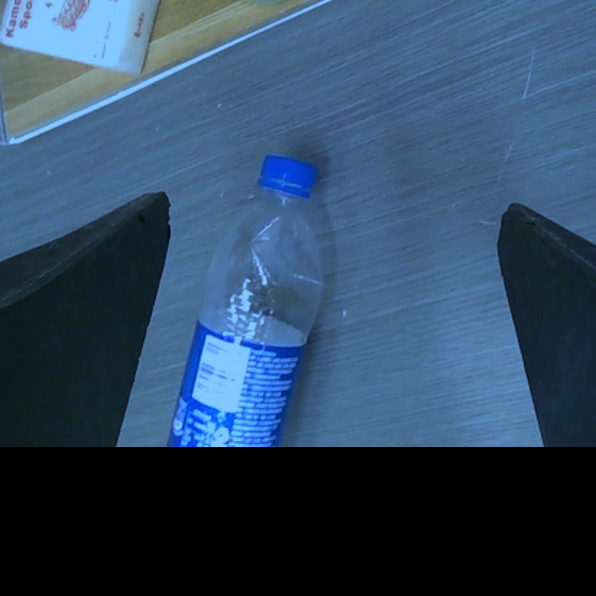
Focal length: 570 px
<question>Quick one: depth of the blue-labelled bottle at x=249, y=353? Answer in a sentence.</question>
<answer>The blue-labelled bottle at x=249, y=353 lies at roughly 28.5 centimetres from the camera.</answer>
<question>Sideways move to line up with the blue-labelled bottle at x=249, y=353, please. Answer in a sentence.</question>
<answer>The left/right displacement of the blue-labelled bottle at x=249, y=353 relative to the tool tip is 4.3 centimetres to the left.</answer>
